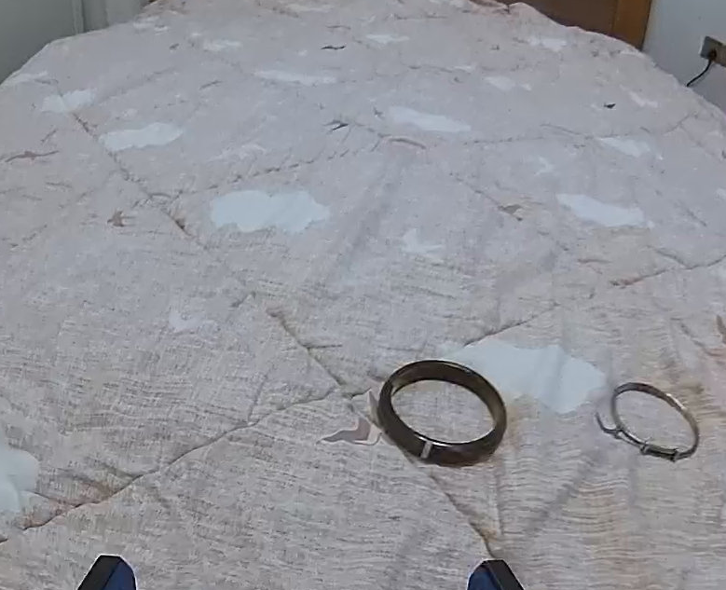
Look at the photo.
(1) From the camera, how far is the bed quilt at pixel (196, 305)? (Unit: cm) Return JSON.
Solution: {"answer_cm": 38.0}
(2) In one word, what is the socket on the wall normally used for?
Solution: Power
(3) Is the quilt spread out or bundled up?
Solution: The quilt is spread out across the bed.
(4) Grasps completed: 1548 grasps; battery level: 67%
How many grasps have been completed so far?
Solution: 1548 grasps have been completed so far.
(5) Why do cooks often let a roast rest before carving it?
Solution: Resting helps the meat hold on to its juices when it is cut.
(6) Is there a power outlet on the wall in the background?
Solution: Yes, at the upper right.
